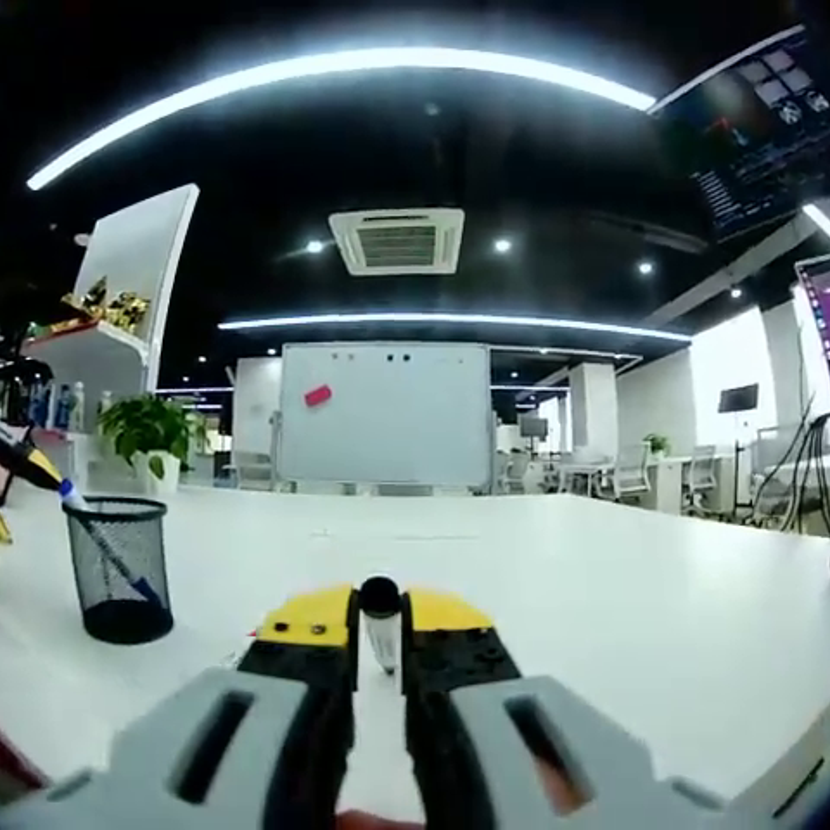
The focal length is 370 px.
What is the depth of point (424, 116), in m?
1.855
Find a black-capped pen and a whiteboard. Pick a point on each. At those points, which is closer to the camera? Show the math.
Black-capped pen: pixel (379, 623), depth ≈ 11.1 cm
Whiteboard: pixel (383, 414), depth ≈ 148.7 cm
Depths: 11.1 < 148.7
Answer: black-capped pen
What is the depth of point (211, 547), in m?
0.466
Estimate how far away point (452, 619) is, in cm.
8.4
